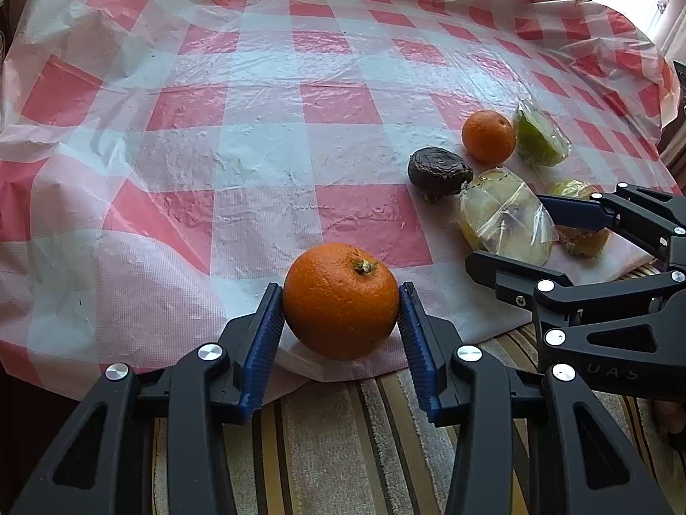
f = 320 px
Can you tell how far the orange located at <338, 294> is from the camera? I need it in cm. 10 centimetres
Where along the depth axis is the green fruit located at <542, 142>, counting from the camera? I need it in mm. 207 millimetres
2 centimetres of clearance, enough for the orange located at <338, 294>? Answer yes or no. no
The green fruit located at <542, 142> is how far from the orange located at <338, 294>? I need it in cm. 20 centimetres
